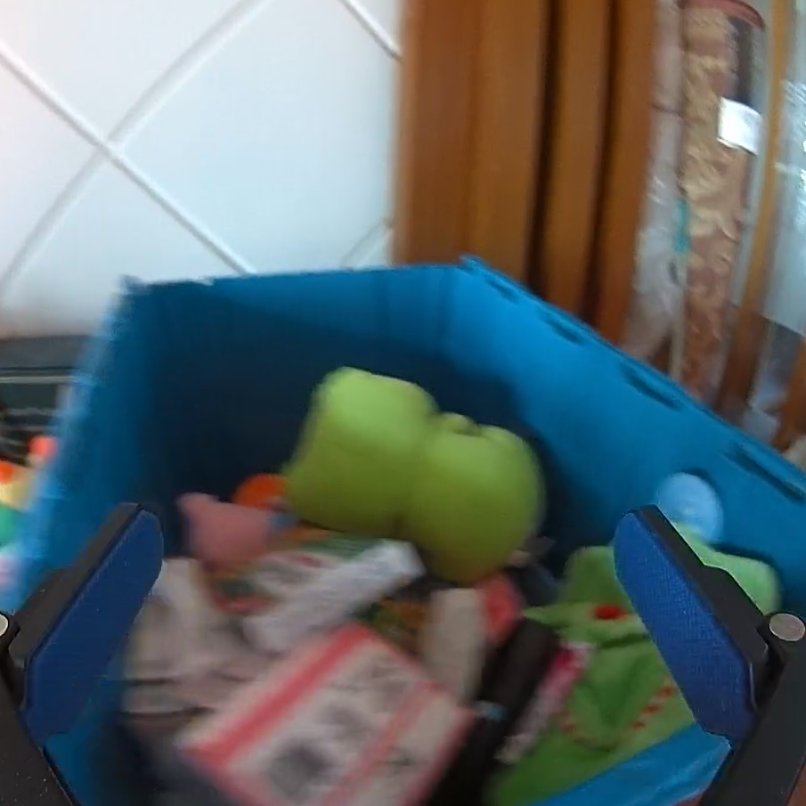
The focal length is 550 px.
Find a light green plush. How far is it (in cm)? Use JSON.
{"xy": [378, 465], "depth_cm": 38.7}
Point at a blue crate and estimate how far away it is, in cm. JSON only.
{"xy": [194, 385], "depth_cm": 57.9}
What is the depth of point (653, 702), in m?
0.23
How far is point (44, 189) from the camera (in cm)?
64.1
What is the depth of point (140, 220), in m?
0.72
